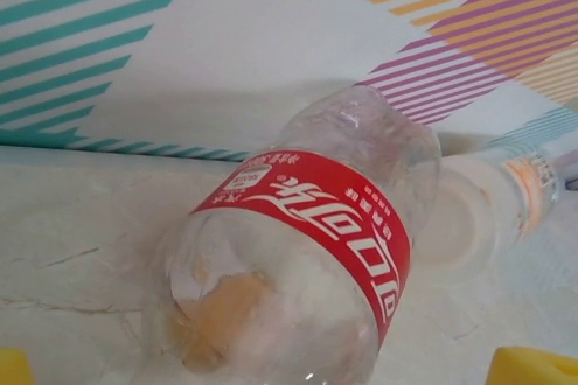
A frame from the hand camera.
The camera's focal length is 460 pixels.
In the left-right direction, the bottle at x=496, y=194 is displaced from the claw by 4.3 in to the right.
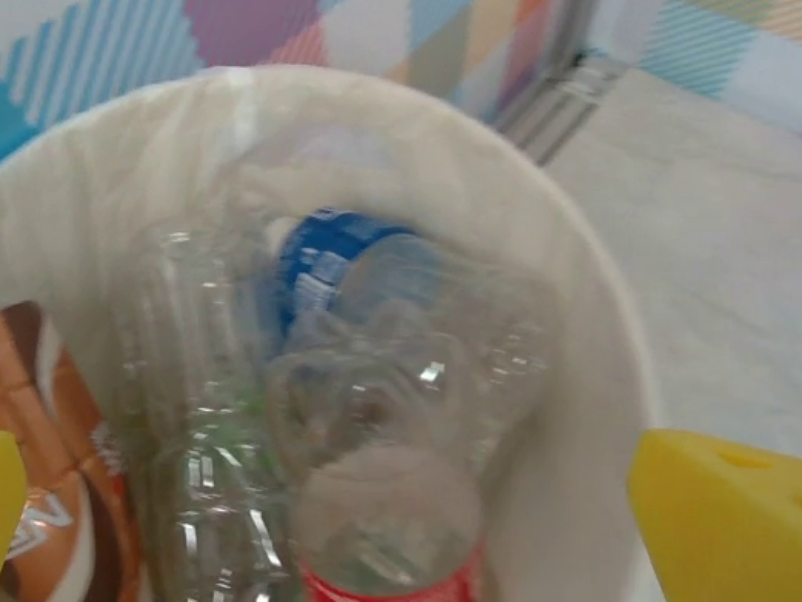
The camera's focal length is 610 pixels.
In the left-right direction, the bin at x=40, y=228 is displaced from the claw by 4.9 in to the left.
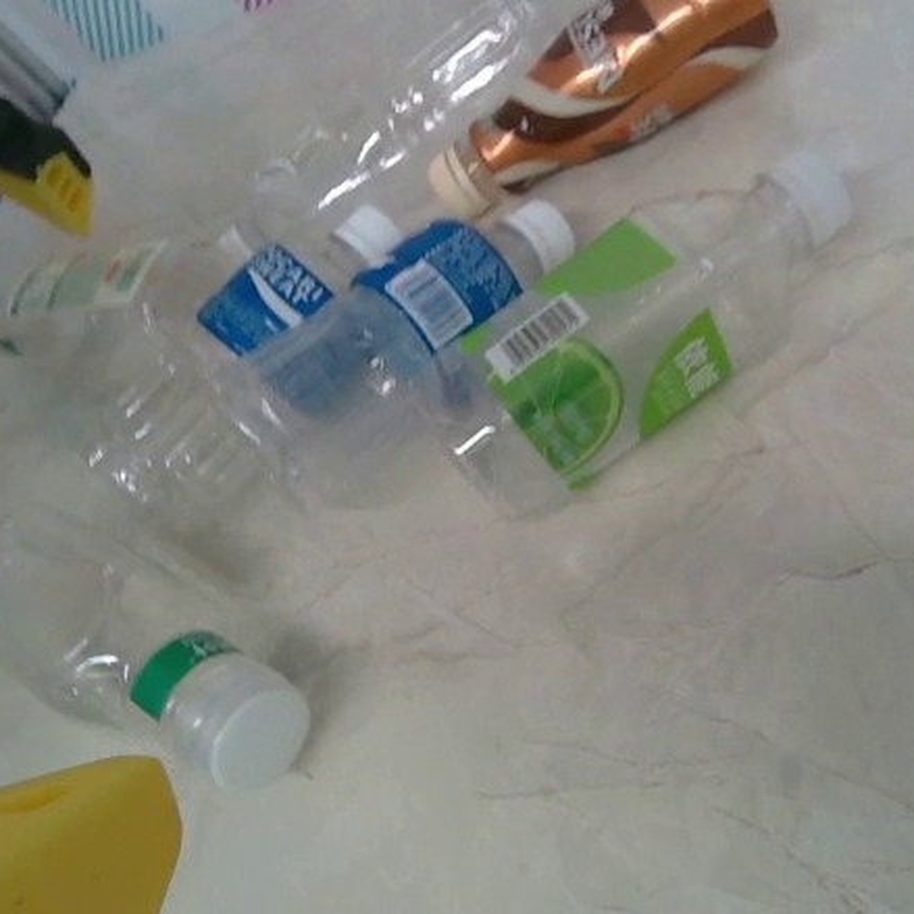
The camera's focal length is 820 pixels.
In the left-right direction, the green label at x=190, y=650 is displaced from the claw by 5.2 in to the left.
